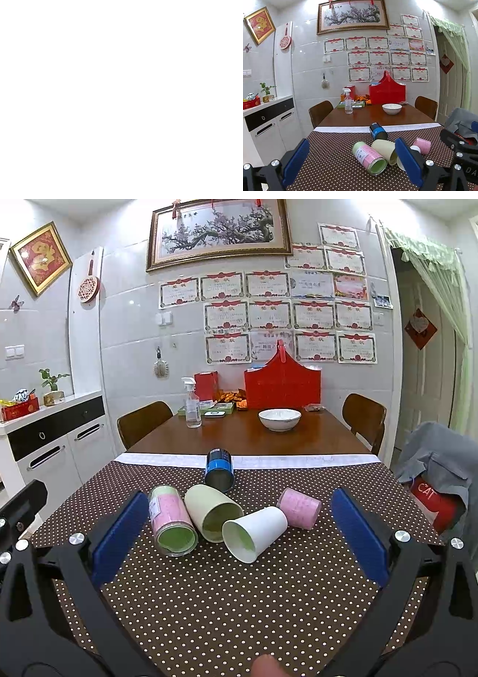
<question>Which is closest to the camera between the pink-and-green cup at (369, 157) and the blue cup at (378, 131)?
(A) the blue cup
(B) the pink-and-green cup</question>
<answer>B</answer>
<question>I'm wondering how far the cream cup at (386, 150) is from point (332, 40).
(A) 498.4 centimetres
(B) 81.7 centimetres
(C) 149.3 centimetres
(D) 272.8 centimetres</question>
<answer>C</answer>
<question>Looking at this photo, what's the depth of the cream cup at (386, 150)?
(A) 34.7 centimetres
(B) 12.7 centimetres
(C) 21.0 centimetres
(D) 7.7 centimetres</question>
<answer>A</answer>
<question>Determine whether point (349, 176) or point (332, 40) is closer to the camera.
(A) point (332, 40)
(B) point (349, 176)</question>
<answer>B</answer>
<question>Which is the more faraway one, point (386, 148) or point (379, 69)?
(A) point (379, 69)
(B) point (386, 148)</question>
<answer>A</answer>
